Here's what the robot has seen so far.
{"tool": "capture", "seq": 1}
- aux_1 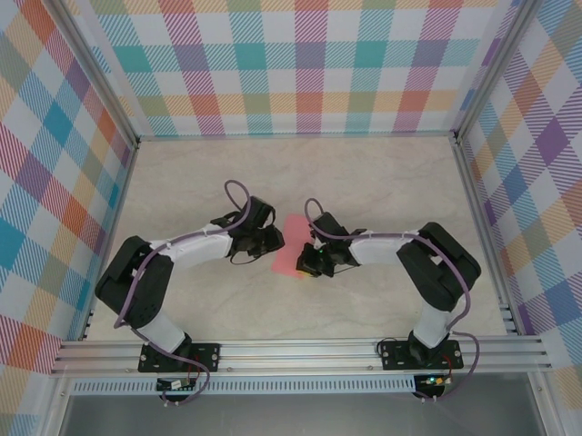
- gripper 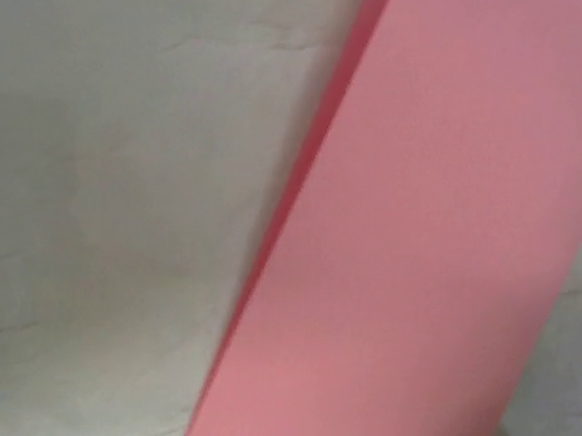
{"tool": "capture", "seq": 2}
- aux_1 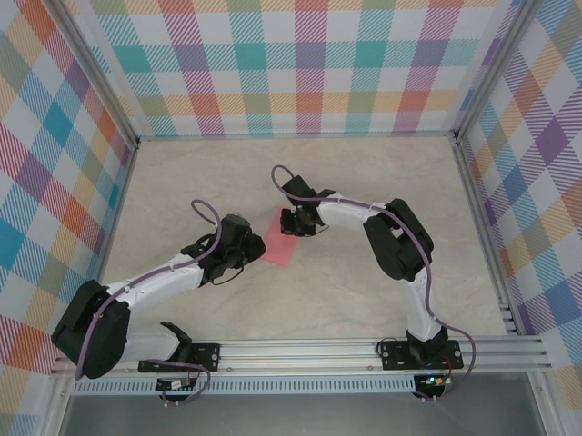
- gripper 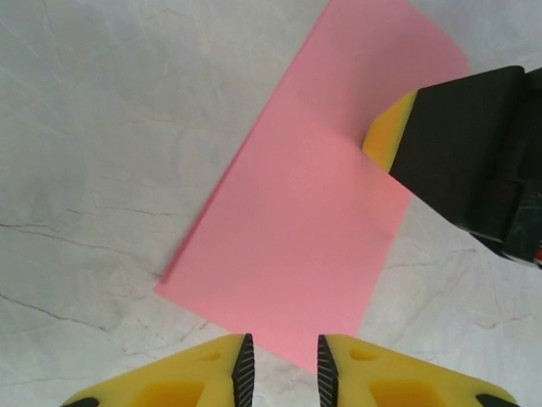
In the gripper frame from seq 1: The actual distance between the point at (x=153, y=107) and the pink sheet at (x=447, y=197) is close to 3 inches.
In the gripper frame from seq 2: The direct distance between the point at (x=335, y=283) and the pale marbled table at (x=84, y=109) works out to 5 inches.
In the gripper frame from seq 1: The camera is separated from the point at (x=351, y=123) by 5 inches.
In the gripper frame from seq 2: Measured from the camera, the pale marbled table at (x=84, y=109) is 5 inches away.
